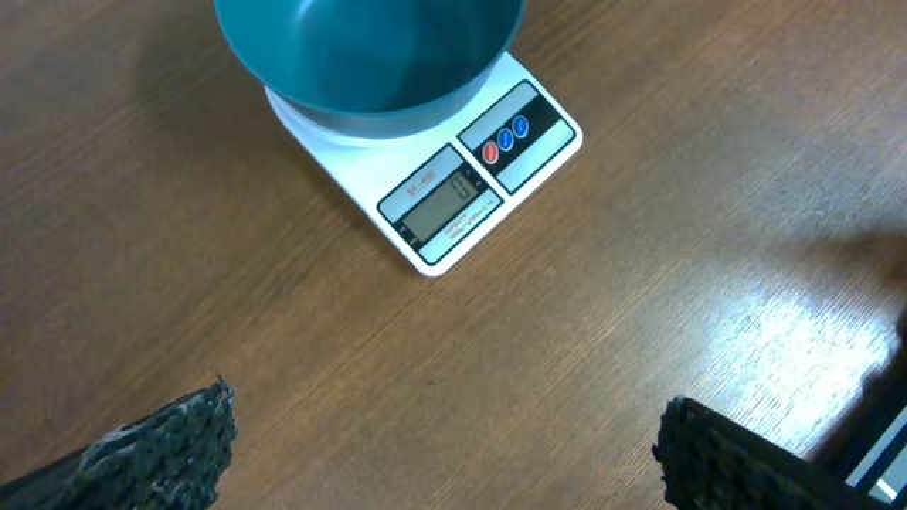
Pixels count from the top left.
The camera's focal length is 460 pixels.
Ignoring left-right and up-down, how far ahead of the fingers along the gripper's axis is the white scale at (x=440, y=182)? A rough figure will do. Approximately 23 cm
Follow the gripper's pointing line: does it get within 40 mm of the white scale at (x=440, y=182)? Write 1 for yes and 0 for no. 1
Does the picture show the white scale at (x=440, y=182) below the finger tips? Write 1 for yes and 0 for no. 0
